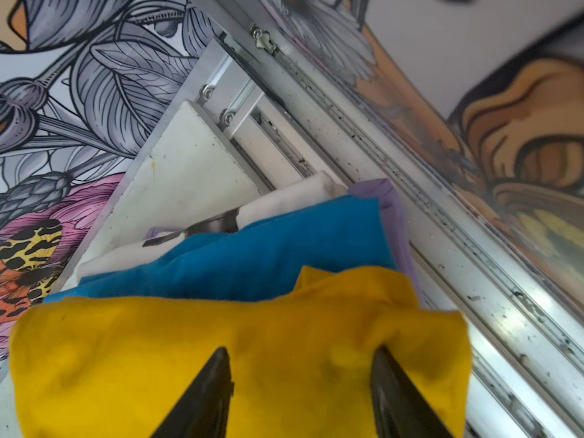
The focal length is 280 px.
Moving straight along its axis, the tool tip reaches the level of the yellow shirt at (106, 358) after 2.3 cm.
To center on the yellow shirt, the arm must translate left.
